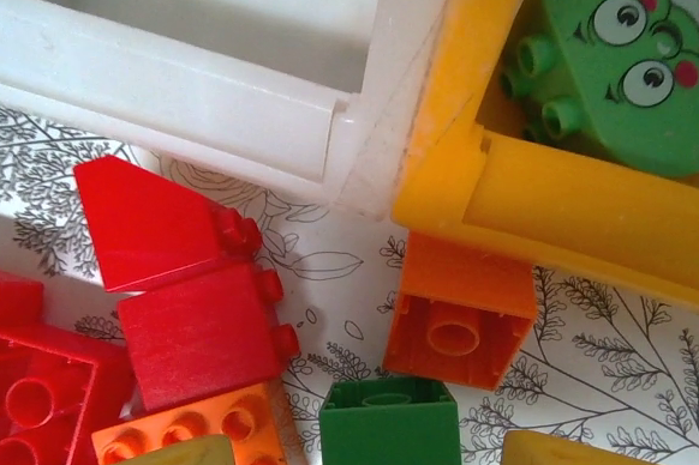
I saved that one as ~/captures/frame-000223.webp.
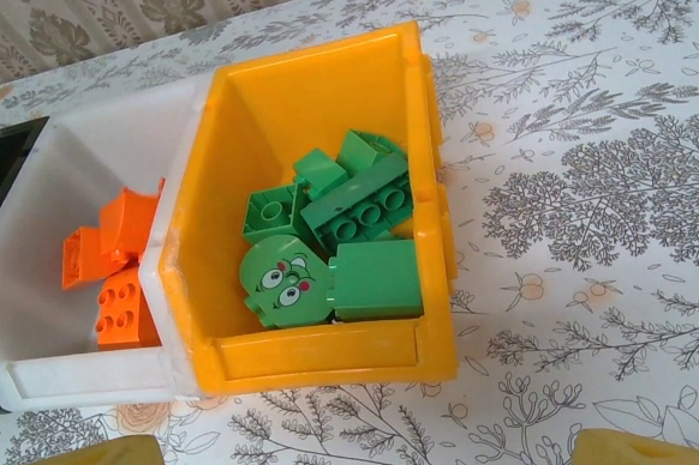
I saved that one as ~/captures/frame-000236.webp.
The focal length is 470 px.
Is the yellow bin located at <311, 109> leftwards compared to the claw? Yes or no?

yes

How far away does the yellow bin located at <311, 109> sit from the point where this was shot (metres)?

0.278m

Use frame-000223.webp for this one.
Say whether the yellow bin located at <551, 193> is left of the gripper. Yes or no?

no

